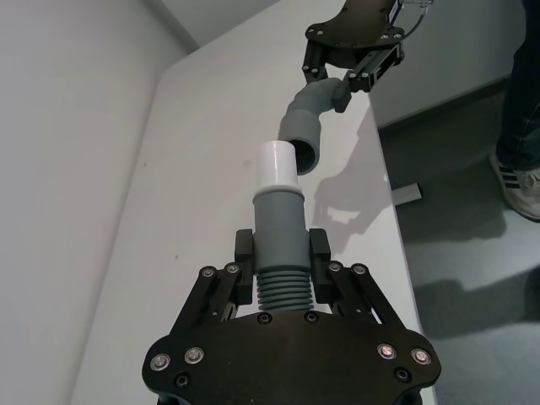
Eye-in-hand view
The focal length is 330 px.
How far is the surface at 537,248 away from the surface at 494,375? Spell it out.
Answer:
thirty-three centimetres
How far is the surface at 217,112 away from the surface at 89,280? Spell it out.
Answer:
thirty-five centimetres
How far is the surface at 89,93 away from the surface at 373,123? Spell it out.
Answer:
fifty-two centimetres
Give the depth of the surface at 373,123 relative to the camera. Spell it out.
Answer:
forty-two centimetres
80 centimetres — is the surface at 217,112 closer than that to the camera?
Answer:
yes
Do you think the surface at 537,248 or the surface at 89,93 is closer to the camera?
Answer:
the surface at 89,93
